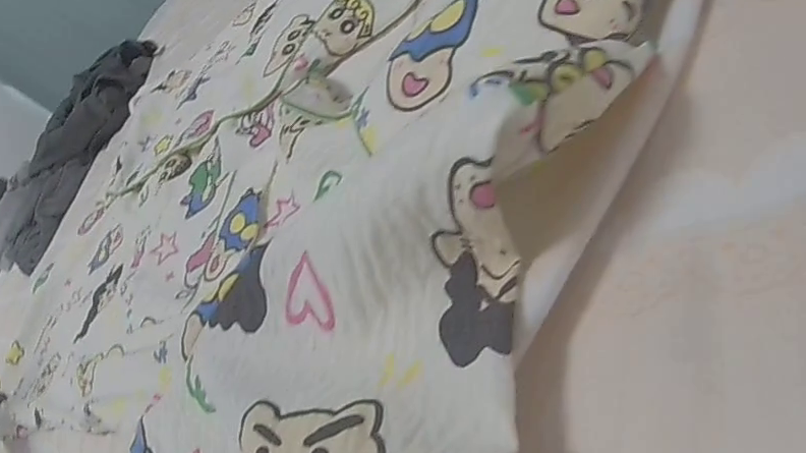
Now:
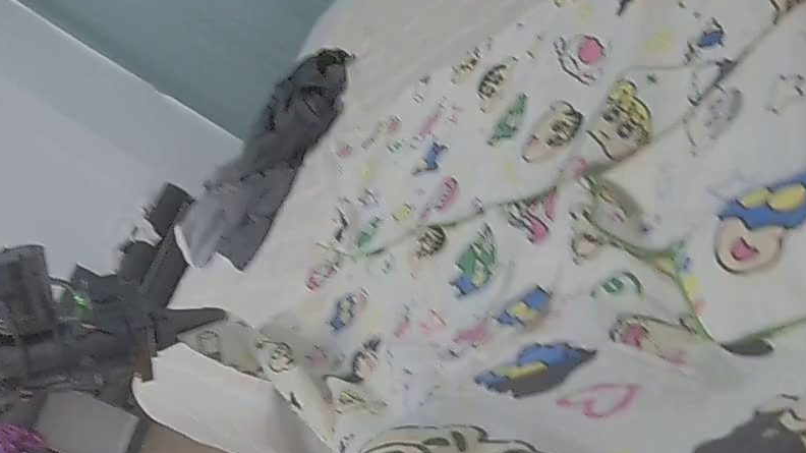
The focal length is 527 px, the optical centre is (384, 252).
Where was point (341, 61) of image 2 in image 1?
[148, 54]
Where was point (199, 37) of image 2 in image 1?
[41, 24]
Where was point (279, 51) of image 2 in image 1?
[122, 43]
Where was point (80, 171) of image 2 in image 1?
out of view
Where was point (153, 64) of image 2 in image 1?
out of view
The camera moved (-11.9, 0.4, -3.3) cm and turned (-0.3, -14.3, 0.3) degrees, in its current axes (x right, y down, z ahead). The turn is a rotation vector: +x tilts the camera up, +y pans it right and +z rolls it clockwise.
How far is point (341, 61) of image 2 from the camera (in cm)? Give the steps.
Match in image 1: (148, 54)
Lens distortion: too large to triangulate
Depth ≈ 100.9 cm
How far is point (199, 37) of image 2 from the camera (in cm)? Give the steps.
Match in image 1: (41, 24)
Lens distortion: too large to triangulate
Depth ≈ 235.6 cm
